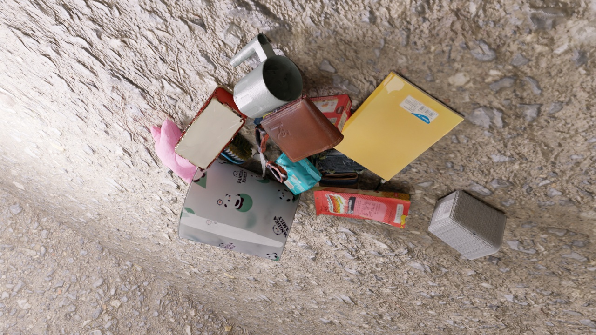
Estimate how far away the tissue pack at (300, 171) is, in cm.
92.6
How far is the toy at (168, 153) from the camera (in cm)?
106.0
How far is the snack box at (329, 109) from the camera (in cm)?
77.7
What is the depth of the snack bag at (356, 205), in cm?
93.7
